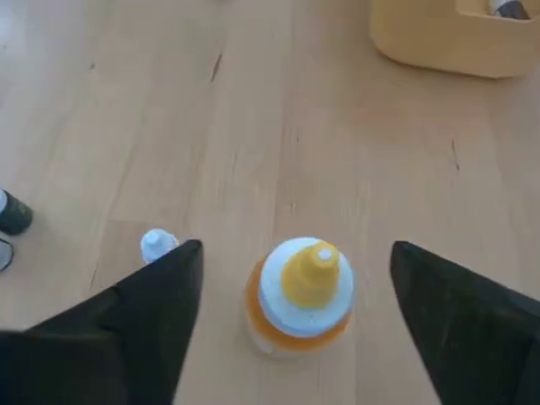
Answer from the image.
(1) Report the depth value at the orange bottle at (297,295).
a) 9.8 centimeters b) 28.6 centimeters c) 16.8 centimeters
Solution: a
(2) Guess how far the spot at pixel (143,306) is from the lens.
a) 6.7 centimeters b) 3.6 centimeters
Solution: a
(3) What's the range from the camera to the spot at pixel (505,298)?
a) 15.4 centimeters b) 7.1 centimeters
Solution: b
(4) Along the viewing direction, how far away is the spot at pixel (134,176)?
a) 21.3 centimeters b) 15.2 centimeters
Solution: a
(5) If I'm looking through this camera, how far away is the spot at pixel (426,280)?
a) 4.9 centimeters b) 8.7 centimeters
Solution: b
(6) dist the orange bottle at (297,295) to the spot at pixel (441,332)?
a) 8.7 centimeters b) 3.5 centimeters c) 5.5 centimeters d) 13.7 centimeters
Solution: b
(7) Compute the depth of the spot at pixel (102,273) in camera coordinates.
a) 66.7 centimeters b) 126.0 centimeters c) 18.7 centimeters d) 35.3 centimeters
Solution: c
